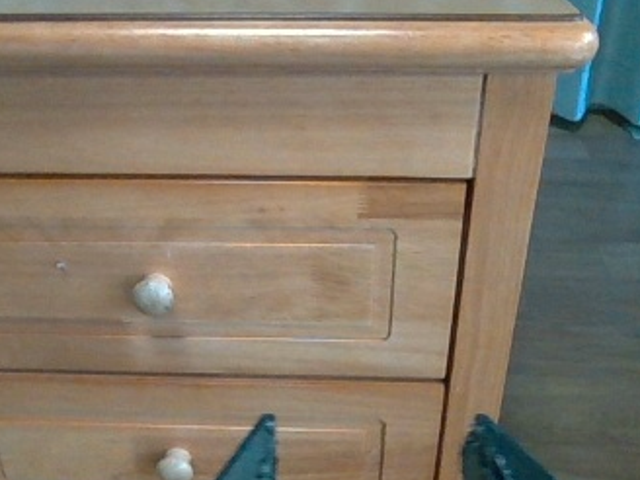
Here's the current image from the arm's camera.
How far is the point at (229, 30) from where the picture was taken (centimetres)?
39.4 cm.

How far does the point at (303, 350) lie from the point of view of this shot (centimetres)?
50.8 cm.

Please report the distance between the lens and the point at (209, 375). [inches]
20.6 in.

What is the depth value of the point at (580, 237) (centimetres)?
120.1 cm.

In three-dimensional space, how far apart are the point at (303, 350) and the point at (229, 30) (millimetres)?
215 mm.

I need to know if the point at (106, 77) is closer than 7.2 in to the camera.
No.

